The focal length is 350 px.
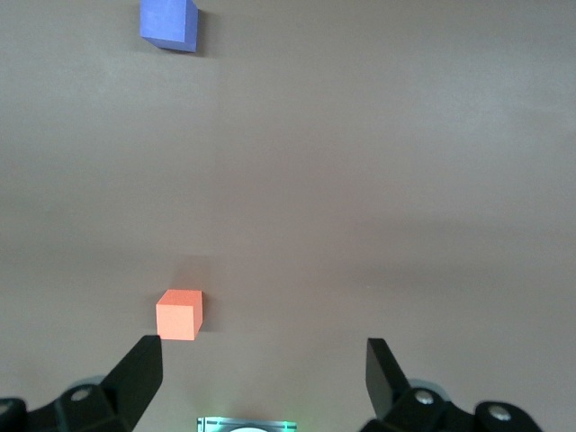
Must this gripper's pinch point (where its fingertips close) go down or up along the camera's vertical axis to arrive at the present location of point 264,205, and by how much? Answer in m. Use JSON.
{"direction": "up", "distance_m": 0.079}

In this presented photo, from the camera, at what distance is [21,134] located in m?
0.55

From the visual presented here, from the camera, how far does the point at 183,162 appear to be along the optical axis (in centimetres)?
56.1

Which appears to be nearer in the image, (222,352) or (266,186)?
(266,186)

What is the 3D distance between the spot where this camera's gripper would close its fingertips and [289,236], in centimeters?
43.2

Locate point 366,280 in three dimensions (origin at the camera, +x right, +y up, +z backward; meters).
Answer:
(0.136, -0.112, -0.618)

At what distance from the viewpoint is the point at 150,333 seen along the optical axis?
0.64 meters

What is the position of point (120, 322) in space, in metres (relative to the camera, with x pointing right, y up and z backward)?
(-0.310, -0.192, -0.631)

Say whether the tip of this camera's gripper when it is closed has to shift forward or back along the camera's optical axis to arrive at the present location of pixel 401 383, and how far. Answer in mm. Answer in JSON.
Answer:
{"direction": "back", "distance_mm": 49}

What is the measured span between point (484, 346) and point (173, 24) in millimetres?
751

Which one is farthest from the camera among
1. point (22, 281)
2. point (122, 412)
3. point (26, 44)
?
point (22, 281)

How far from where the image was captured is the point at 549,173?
0.57 metres

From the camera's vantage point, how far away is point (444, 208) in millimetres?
587

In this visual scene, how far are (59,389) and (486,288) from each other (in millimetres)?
825

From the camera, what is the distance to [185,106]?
54.0 centimetres

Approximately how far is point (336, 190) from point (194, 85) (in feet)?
0.91

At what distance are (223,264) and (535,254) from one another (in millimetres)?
549

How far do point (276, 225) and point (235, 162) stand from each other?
0.409ft

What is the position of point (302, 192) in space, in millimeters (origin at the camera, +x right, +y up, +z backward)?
(21, 42, -576)

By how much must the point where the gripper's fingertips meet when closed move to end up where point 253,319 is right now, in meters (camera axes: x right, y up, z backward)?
(-0.056, -0.125, -0.470)

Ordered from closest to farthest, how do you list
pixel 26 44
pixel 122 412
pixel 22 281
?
pixel 122 412
pixel 26 44
pixel 22 281

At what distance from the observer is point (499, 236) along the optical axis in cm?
60.1

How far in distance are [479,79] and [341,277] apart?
1.273ft

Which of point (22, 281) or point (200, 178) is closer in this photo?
point (200, 178)

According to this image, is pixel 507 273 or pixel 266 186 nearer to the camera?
pixel 266 186

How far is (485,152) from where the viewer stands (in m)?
0.56

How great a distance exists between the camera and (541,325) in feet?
2.12
